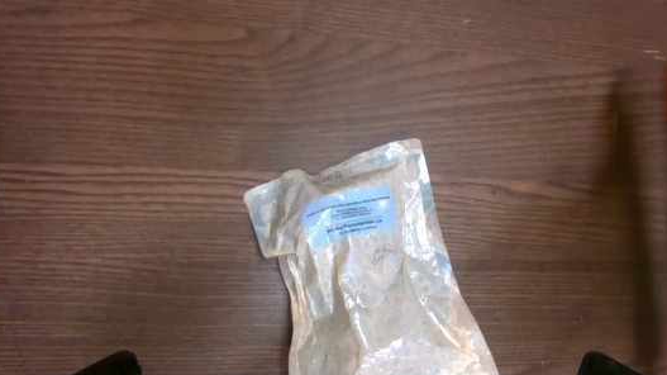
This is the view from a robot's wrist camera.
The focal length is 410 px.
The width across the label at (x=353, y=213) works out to 0.031 m.
